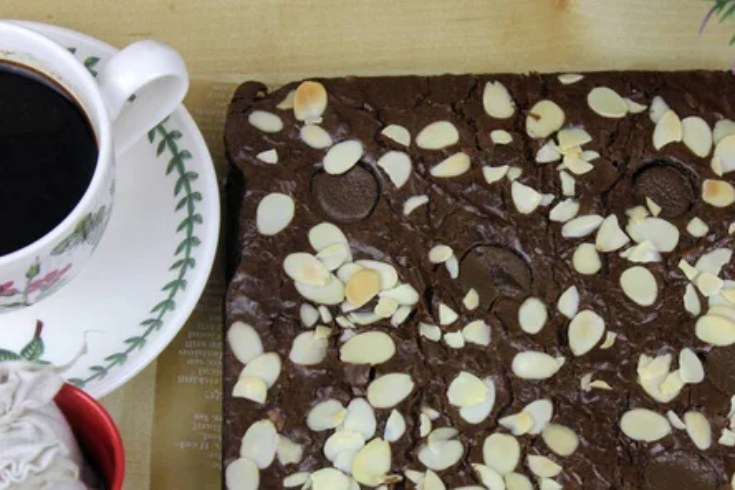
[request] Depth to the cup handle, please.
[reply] 0.520 m.
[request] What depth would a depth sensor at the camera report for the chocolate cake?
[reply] 0.565 m.
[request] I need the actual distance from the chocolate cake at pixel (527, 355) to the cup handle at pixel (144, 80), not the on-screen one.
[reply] 0.151 m.
